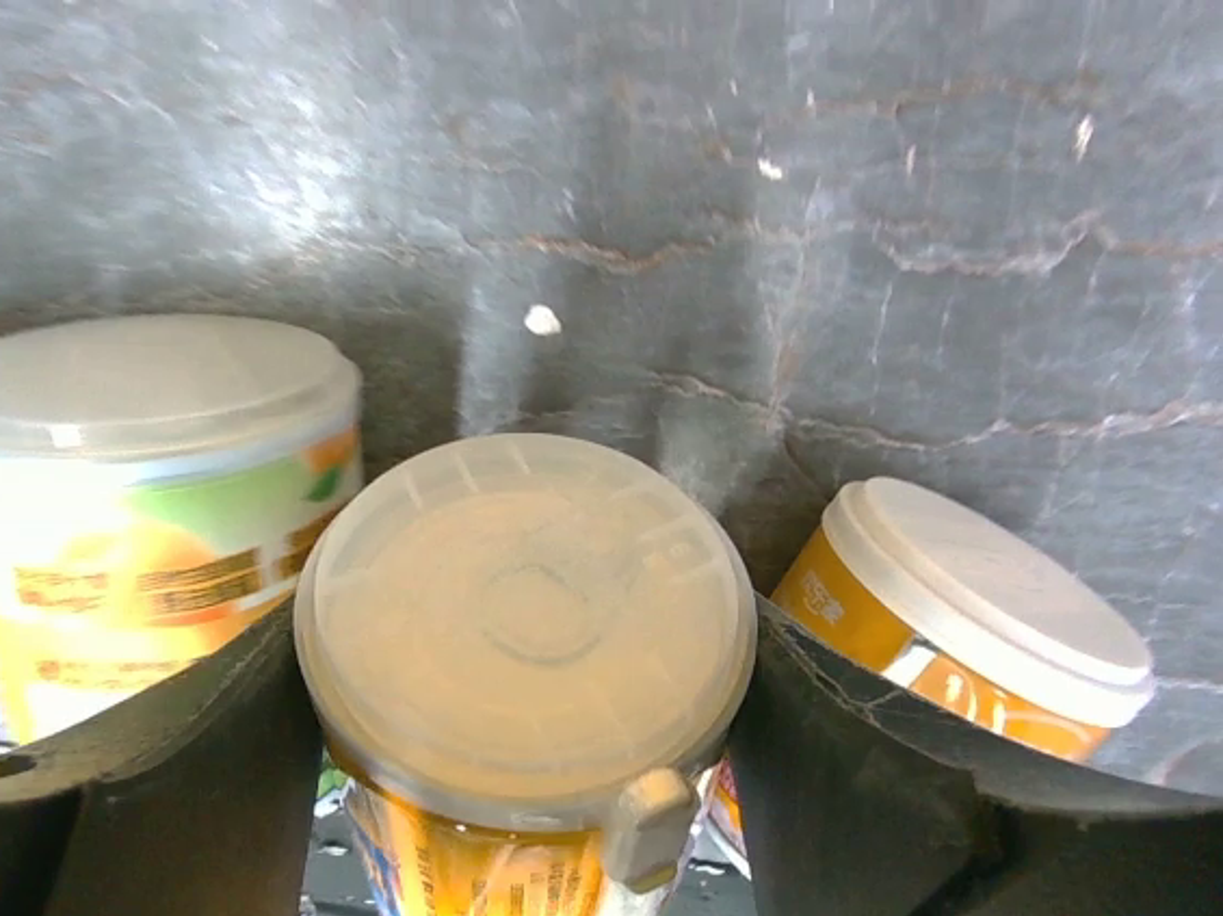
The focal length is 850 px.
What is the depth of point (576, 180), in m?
0.171
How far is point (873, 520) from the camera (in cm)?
16.2
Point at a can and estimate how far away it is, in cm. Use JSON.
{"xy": [141, 475], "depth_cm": 12.4}
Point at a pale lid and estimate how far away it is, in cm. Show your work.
Position in the image: (527, 618)
Endpoints: (297, 632), (754, 632)
Size in pixels = 754 − 297 = 457 px
Actual size ≈ 6.2 cm
Distance from the camera = focal length × actual size ÷ size in pixels = 850 × 6.2 ÷ 457 = 11.5 cm
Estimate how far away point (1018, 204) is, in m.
0.168
